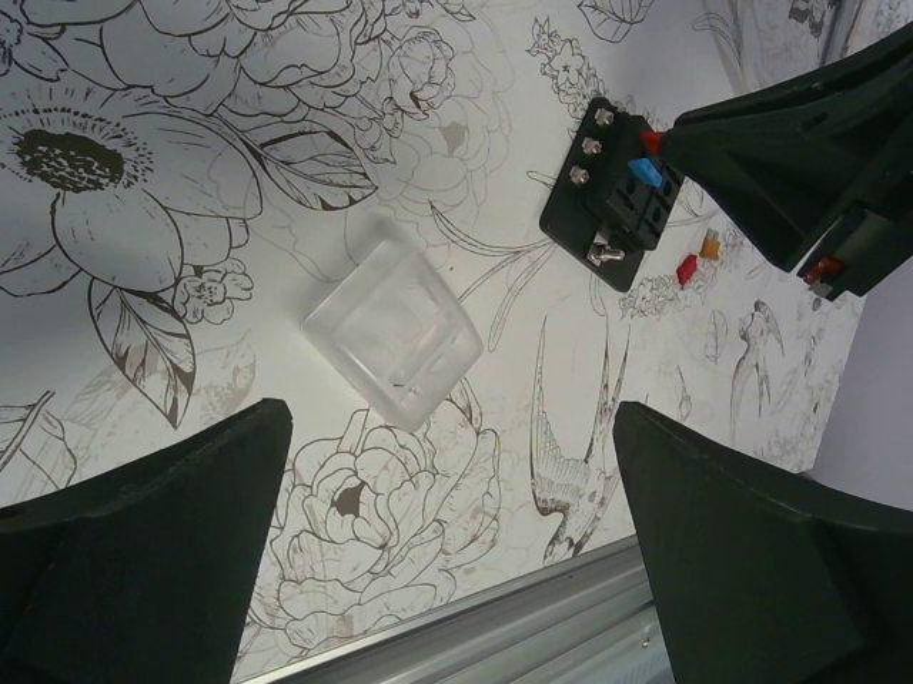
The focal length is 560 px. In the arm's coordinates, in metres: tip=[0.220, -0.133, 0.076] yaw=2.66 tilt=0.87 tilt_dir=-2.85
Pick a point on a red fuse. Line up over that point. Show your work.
Red fuse: at (686, 271)
Going straight down, the gripper lands at: (322, 352)
Error right in the image ≈ 0.260 m
Error up in the image ≈ -0.004 m
Image right, in the arm's axes = (cos(yaw), sin(yaw)) = (cos(2.66), sin(2.66)) = (-0.886, 0.463)
Image up, in the arm's axes = (-sin(yaw), cos(yaw)) = (-0.463, -0.886)
Move = error right × image right + error up × image up = 0.260 × (-0.886, 0.463) + (-0.004) × (-0.463, -0.886) = (-0.229, 0.124) m
Goal = tip + move = (0.220, -0.133) + (-0.229, 0.124) = (-0.009, -0.009) m
Length of the move = √((-0.229)² + 0.124²) = 0.260 m
Already lined up (within 0.02 m)? 0.260 ≥ 0.02, so no
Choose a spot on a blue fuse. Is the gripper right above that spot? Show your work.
Blue fuse: at (642, 167)
Going straight down, the gripper lands at: (322, 352)
Error right in the image ≈ 0.165 m
Error up in the image ≈ 0.062 m
Image right, in the arm's axes = (cos(yaw), sin(yaw)) = (cos(2.66), sin(2.66)) = (-0.886, 0.463)
Image up, in the arm's axes = (-sin(yaw), cos(yaw)) = (-0.463, -0.886)
Move = error right × image right + error up × image up = 0.165 × (-0.886, 0.463) + 0.062 × (-0.463, -0.886) = (-0.175, 0.021) m
Goal = tip + move = (0.220, -0.133) + (-0.175, 0.021) = (0.045, -0.112) m
Length of the move = √((-0.175)² + 0.021²) = 0.176 m
Lined up (within 0.02 m)? 0.176 ≥ 0.02, so no
